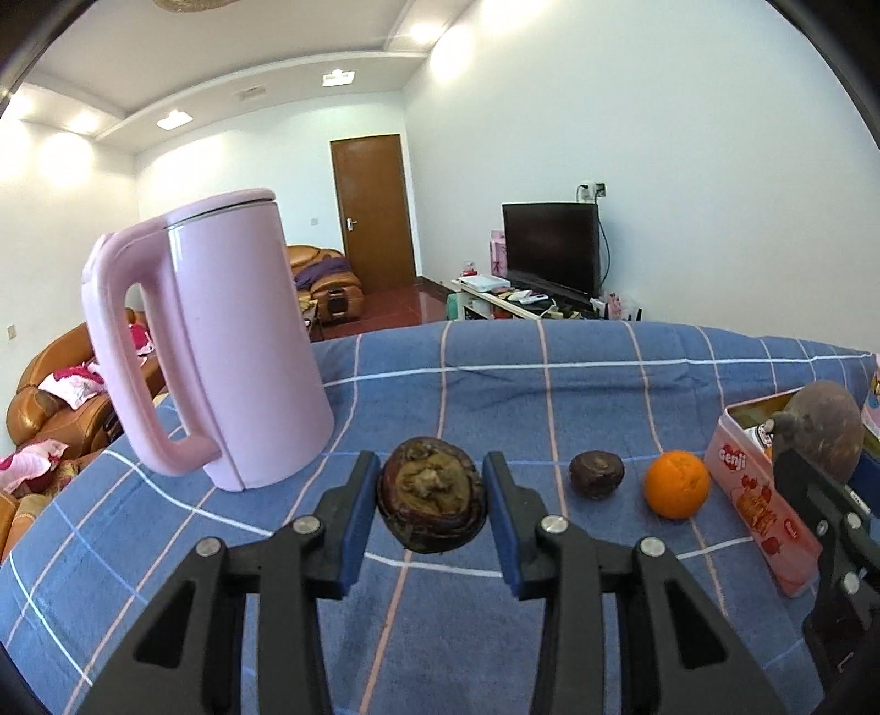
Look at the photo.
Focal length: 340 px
- Suppose a radar at the camera lens pinged once. Would the echo off the black television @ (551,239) arrive after the echo off the dark fruit @ (429,490)?
- Yes
- If the image were rotated 180 degrees in its own plane, which side of the dark fruit @ (429,490) would the tall pink jug be on, left or right?
- Right
- After rotating the photo 90 degrees clockwise, is the tall pink jug lower or higher than the dark fruit @ (429,490)?
- Higher
- With fake shallow focus locked on the nearest part of the scene, which of the tall pink jug or the black television would look crisper?
- The tall pink jug
- A caption banner slides in from one edge of the photo. From which edge, bottom or top, must it come to cover the tall pink jug before the dark fruit @ (429,490)?
- Top
- Cutting a taut straight cable from the camera to each object, which object, the dark fruit @ (429,490) or the tall pink jug, gets the longer cable?
- The tall pink jug
